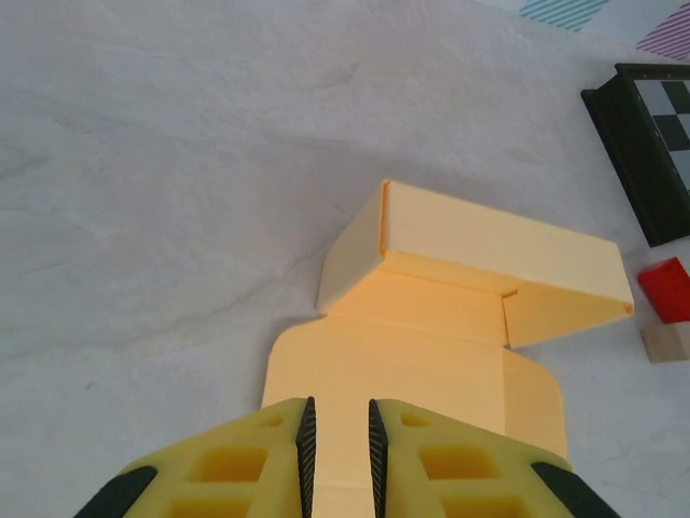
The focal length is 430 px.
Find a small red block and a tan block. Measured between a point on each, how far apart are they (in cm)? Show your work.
Small red block: pixel (665, 289), depth ≈ 36.9 cm
Tan block: pixel (668, 341), depth ≈ 34.7 cm
Difference in the image plane ≈ 4.4 cm
Depth difference = 36.9 - 34.7 = 2.2 cm
Straight-line distance = √(difference in the image plane² + depth difference²) = √(4.4² + 2.2²) = 4.9 cm
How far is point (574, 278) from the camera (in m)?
0.218
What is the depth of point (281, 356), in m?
0.265
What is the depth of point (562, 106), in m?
0.433
